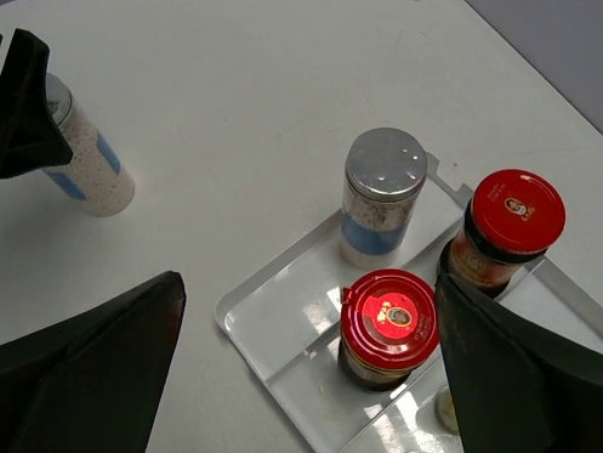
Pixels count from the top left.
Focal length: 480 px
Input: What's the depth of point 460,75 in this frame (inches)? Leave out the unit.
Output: 22.0
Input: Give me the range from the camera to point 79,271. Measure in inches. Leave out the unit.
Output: 18.8
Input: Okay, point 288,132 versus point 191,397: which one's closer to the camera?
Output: point 191,397
